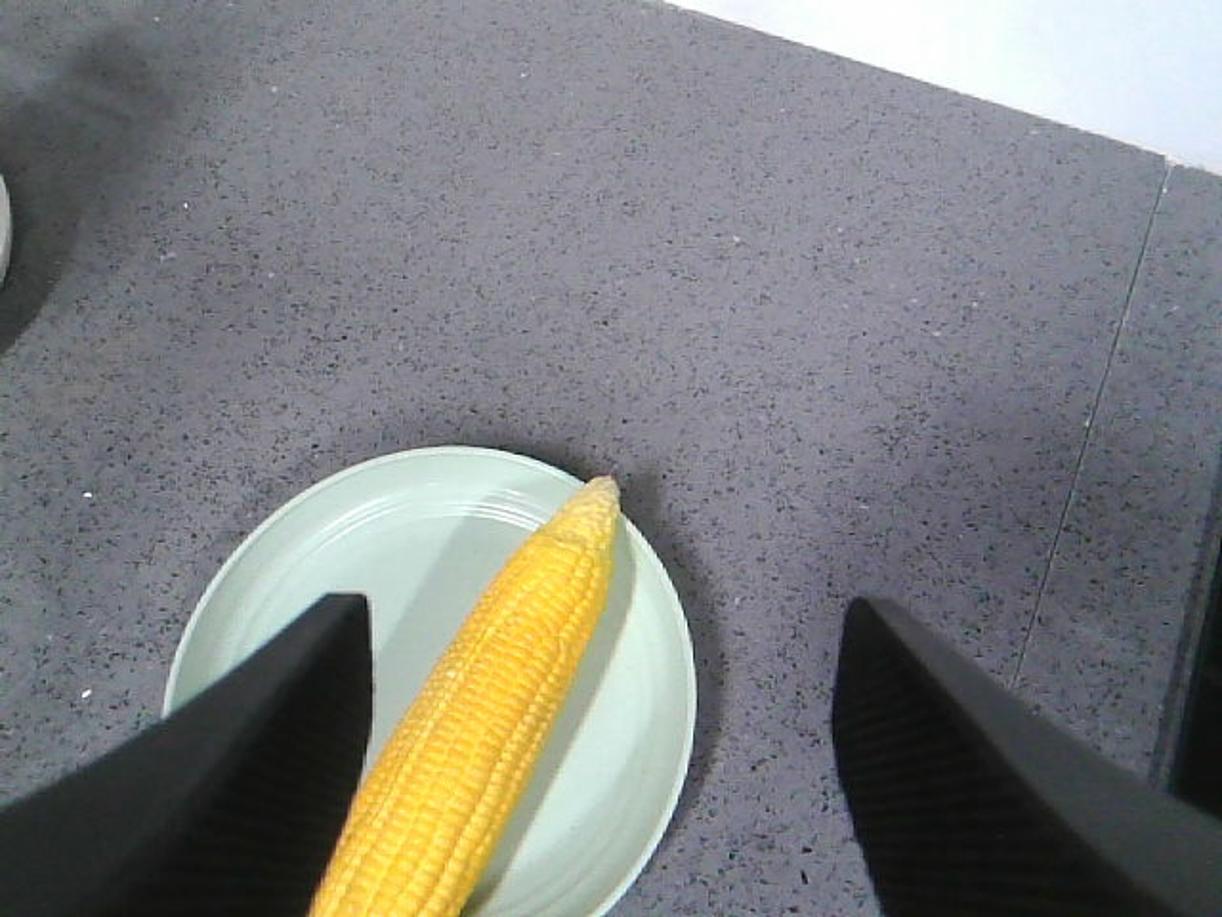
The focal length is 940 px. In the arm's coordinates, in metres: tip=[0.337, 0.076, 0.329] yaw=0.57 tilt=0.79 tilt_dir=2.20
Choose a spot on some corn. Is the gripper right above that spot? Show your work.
Corn: pixel (430, 810)
Spot straight below the gripper: (637, 791)
Gap right in the image ~ -0.066 m
Gap up in the image ~ -0.008 m
Image right, in the arm's axes = (cos(yaw), sin(yaw)) = (cos(0.57), sin(0.57)) = (0.842, 0.540)
Image up, in the arm's axes = (-sin(yaw), cos(yaw)) = (-0.540, 0.842)
Move = gap right * image right + gap up * image up = -0.066 * (0.842, 0.540) + (-0.008) * (-0.540, 0.842) = (-0.051, -0.042) m
Goal = tip + move = (0.337, 0.076) + (-0.051, -0.042) = (0.286, 0.034) m
Distance to move = sqrt((-0.051)**2 + (-0.042)**2) = 0.066 m
Lined up (within 0.02 m)? 0.066 >= 0.02, so no
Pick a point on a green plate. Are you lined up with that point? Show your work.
Green plate: pixel (413, 530)
Spot straight below the gripper: (637, 791)
Gap right in the image ~ -0.093 m
Gap up in the image ~ 0.103 m
Image right, in the arm's axes = (cos(yaw), sin(yaw)) = (cos(0.57), sin(0.57)) = (0.842, 0.540)
Image up, in the arm's axes = (-sin(yaw), cos(yaw)) = (-0.540, 0.842)
Move = gap right * image right + gap up * image up = -0.093 * (0.842, 0.540) + 0.103 * (-0.540, 0.842) = (-0.134, 0.037) m
Goal = tip + move = (0.337, 0.076) + (-0.134, 0.037) = (0.203, 0.113) m
Distance to move = sqrt((-0.134)**2 + 0.037**2) = 0.139 m
Lined up (within 0.02 m)? 0.139 >= 0.02, so no
